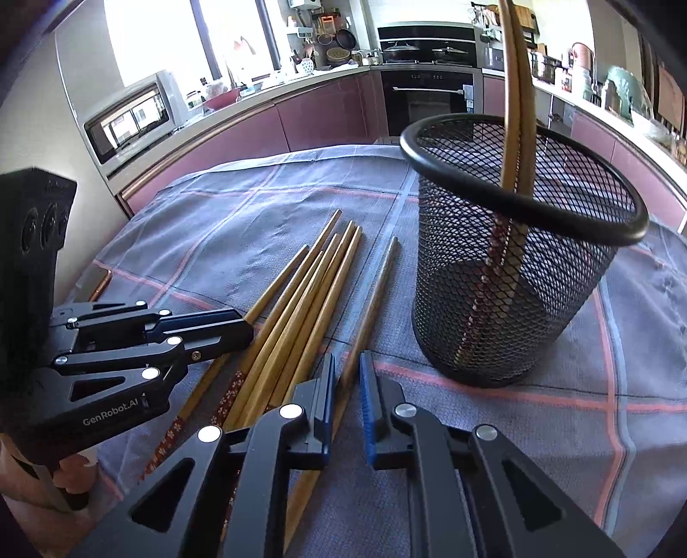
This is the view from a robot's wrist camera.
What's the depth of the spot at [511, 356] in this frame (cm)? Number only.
9

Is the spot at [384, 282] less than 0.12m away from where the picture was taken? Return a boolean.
False

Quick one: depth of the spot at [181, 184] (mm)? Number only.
348

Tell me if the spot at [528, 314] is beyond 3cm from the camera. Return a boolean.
True

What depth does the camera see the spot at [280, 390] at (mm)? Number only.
119

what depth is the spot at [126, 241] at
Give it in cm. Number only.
27

